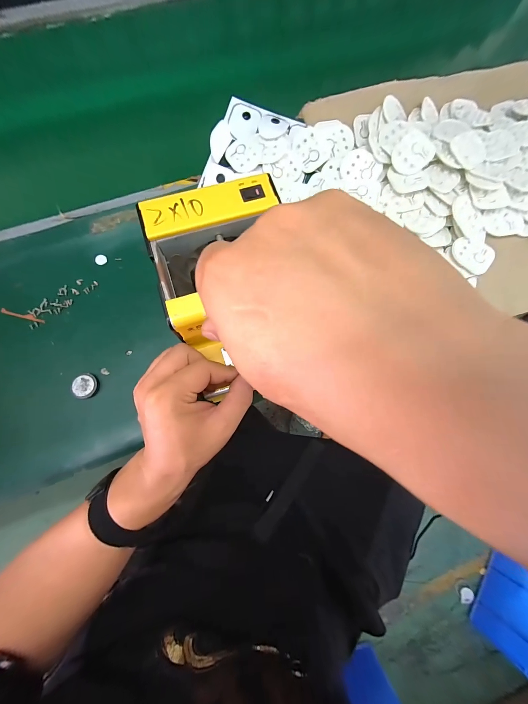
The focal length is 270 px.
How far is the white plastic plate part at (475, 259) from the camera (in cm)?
37.9
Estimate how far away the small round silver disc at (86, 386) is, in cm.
33.5
